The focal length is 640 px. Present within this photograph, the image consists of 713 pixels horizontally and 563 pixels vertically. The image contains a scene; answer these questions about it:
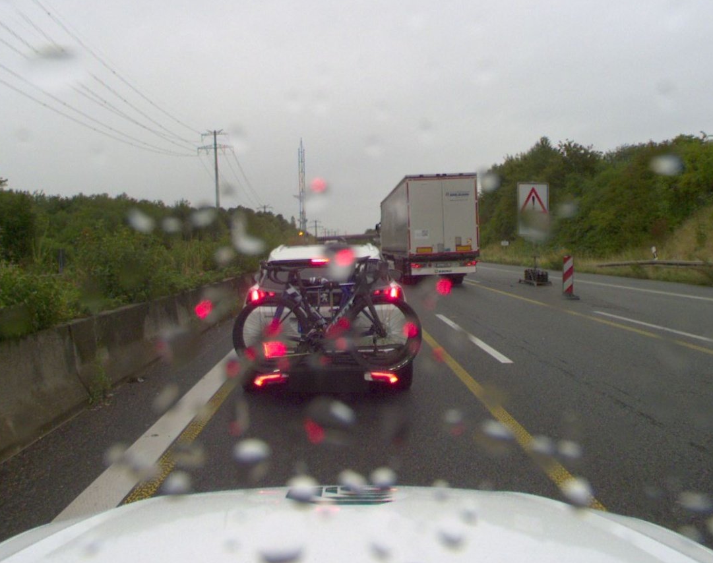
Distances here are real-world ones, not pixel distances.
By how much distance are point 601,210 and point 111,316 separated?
130 ft

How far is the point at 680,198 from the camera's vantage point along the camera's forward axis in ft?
125

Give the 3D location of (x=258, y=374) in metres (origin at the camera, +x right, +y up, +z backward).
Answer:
(-0.88, -0.80, -5.68)

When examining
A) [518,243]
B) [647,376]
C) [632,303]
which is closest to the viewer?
[647,376]

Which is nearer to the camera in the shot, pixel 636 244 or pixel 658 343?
pixel 658 343

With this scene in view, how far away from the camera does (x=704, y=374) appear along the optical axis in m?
7.48

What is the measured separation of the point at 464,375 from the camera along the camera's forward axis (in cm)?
753

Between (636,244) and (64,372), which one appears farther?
(636,244)

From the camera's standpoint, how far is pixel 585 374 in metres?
7.64

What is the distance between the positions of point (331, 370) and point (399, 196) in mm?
20877

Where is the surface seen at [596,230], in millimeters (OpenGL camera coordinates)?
(15860, 3452, -43008)

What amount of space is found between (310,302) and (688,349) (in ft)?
20.1

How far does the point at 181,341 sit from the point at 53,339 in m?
3.96

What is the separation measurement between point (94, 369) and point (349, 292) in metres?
2.83

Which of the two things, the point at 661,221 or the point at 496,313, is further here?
the point at 661,221

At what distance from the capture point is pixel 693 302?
53.0ft

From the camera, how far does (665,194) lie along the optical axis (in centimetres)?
3808

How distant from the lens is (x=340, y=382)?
558 cm

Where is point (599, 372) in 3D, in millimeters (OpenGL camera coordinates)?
(2841, -1033, -7741)

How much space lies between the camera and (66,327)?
621 centimetres

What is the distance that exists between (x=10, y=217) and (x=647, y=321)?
45.9m

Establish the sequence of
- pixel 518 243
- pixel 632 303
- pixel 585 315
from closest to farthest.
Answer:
1. pixel 585 315
2. pixel 632 303
3. pixel 518 243

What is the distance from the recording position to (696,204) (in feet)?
121
